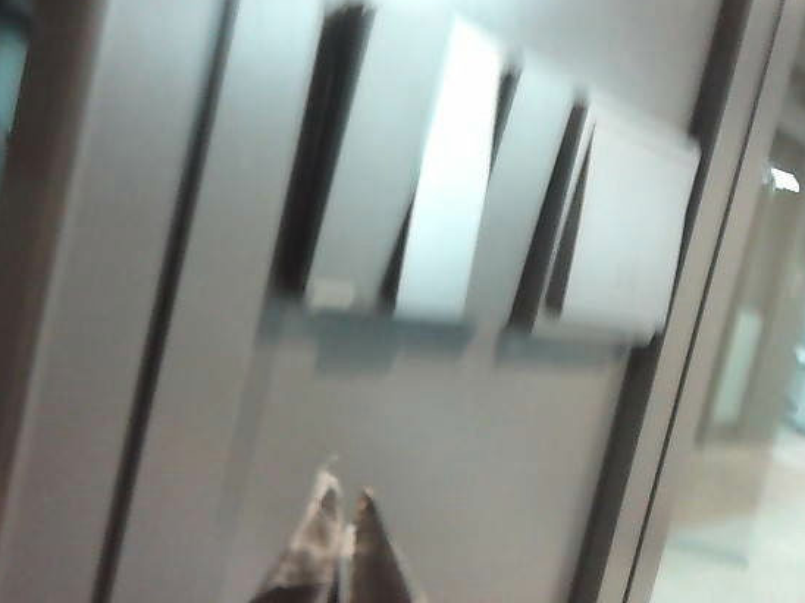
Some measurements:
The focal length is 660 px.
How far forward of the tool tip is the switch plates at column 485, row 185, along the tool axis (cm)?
Roughly 12.7 centimeters ahead of the tips.
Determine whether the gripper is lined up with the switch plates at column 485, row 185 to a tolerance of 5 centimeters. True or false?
True
